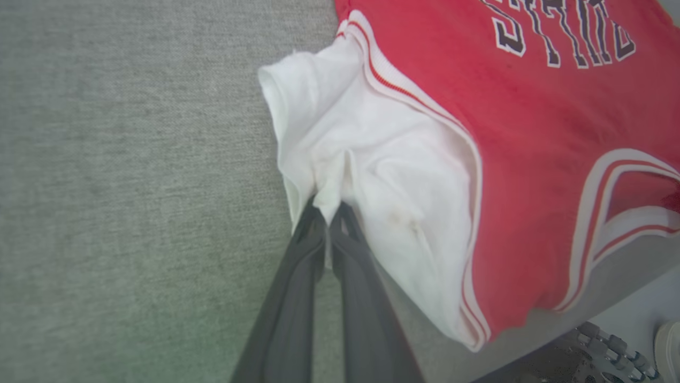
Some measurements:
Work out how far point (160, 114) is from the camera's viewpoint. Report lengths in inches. That's 4.0 in.
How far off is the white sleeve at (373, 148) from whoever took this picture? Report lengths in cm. 11.3 cm, roughly.
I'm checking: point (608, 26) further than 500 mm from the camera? no
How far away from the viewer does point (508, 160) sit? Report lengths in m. Looks like 0.139 m.
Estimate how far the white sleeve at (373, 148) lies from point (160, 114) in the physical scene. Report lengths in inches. The distance is about 3.4 in.
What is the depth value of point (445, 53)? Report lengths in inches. Looks like 5.5 in.
